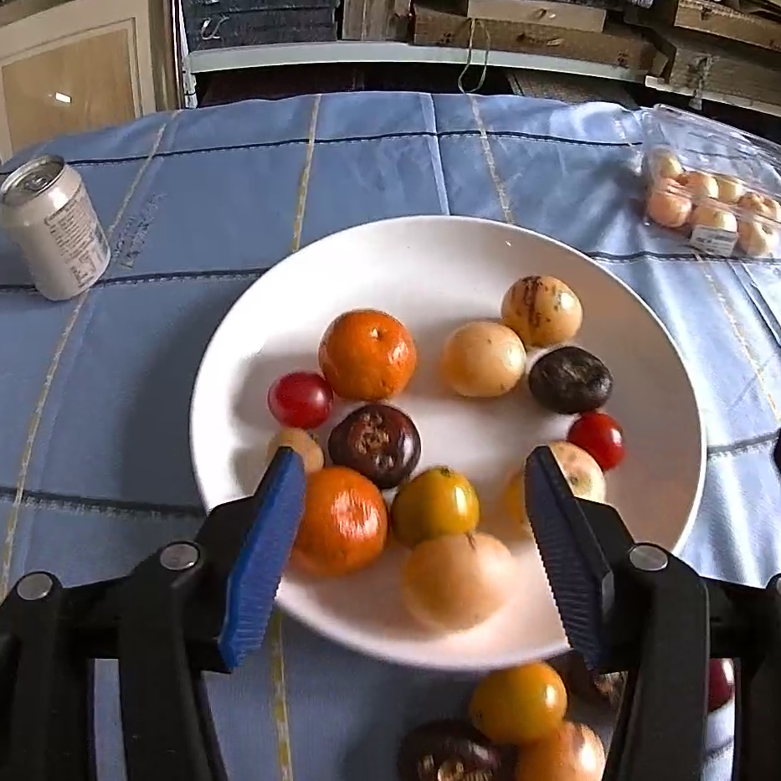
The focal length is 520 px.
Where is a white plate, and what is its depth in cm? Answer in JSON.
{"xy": [439, 273], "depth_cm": 32.2}
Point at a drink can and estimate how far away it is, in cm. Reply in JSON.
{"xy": [48, 216], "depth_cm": 25.5}
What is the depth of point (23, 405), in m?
0.25
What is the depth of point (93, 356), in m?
0.28
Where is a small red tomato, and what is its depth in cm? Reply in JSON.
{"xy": [299, 398], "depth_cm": 23.6}
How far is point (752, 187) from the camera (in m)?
0.39
